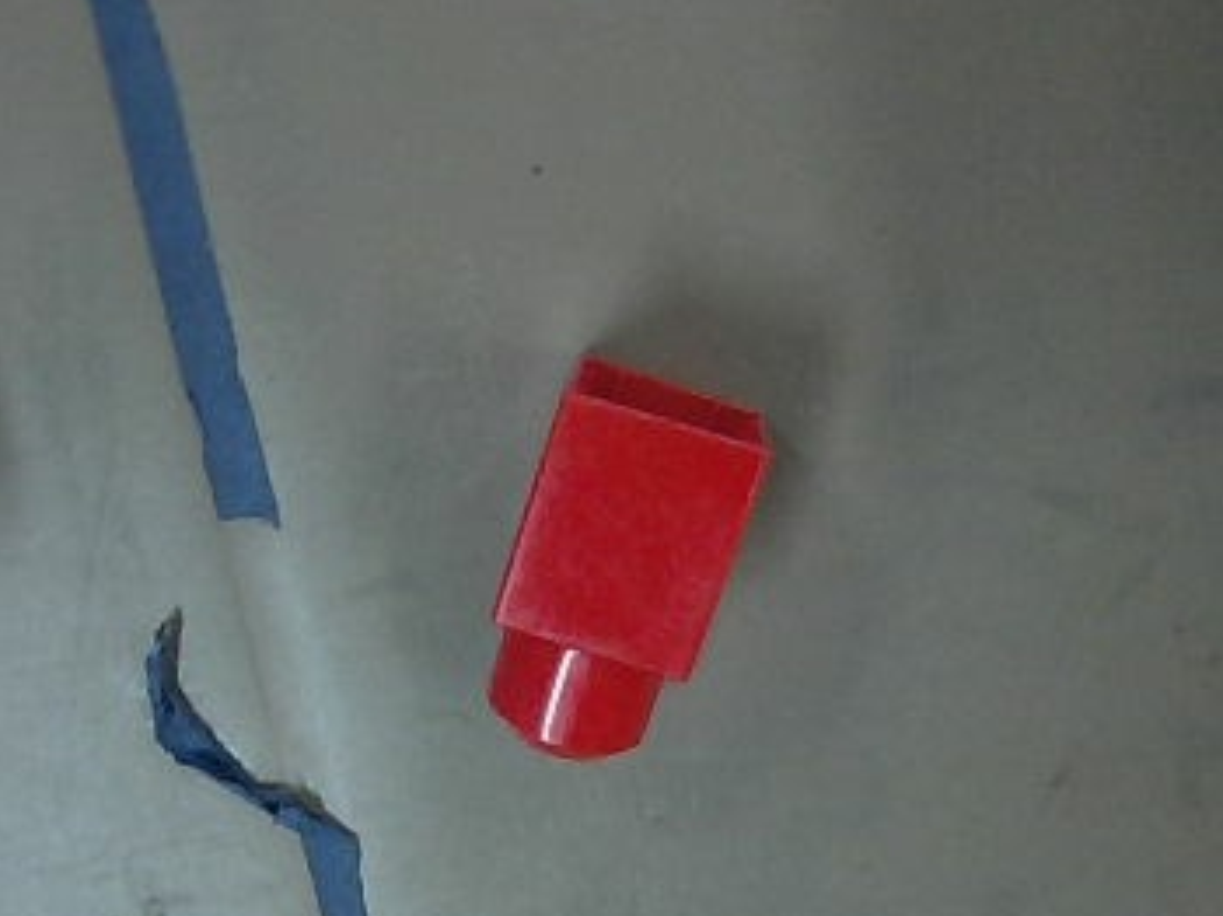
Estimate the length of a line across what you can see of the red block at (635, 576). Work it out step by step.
True size ≈ 3.0 cm
Endpoints: (518, 535), (715, 604)
Size in the image = √((715 − 518)² + (604 − 535)²) = 209 px
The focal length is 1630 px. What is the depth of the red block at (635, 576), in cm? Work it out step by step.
Depth = focal length × true size ÷ size in the image = 1630 × 3.0 ÷ 209 = 23.4 cm
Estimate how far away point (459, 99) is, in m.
0.248
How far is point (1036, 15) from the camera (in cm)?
23.9
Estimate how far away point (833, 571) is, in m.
0.264
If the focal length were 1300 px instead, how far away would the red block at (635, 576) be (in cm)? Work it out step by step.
Depth = focal length × true size ÷ size in the image = 1300 × 3.0 ÷ 209 = 18.7 cm
